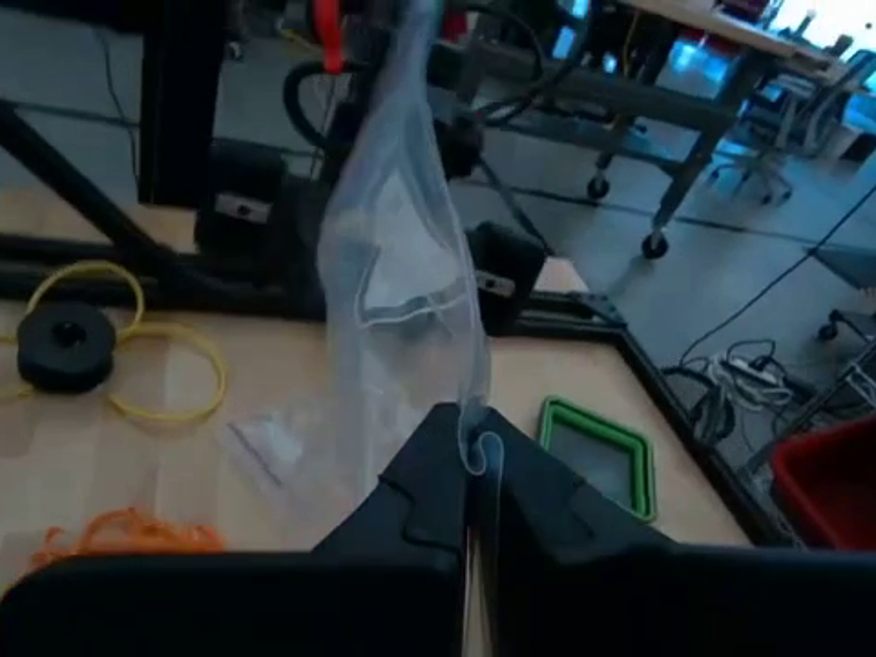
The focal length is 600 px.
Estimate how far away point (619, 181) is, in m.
3.590
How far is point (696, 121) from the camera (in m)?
2.534
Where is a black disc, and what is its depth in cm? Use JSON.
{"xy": [66, 338], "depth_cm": 45.4}
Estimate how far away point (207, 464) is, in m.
0.444
